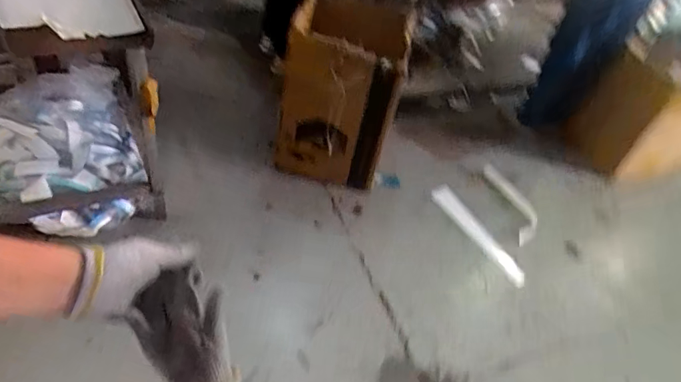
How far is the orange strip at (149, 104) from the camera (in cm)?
137.9
